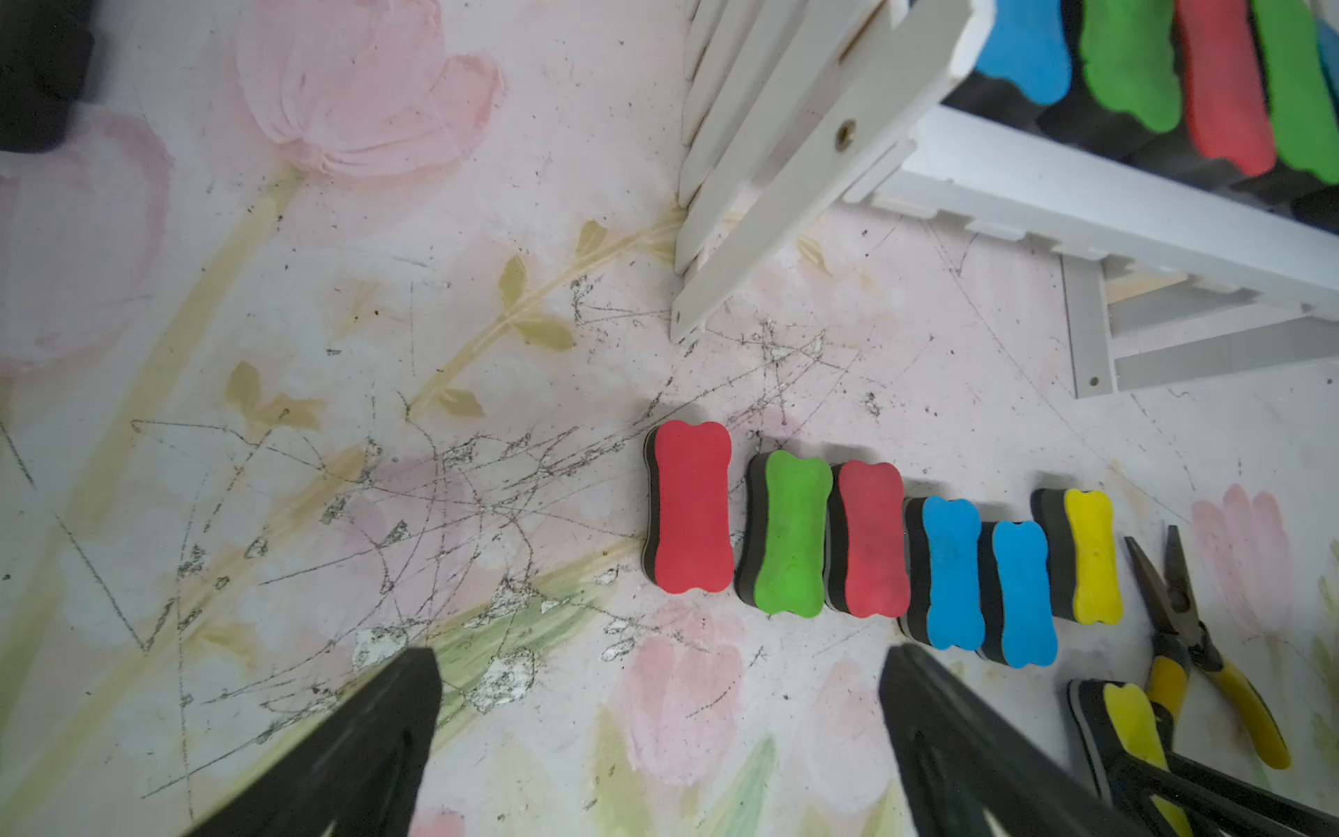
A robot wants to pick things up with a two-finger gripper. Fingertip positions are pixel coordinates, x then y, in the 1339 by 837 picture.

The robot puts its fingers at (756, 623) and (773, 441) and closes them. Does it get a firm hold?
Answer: Yes

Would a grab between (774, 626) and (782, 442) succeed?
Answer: Yes

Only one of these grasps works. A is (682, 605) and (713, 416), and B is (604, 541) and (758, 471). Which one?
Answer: A

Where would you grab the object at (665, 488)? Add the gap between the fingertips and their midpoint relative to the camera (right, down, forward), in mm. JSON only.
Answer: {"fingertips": [[626, 504], [736, 504]], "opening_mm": 56, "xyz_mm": [11, 43, 226]}

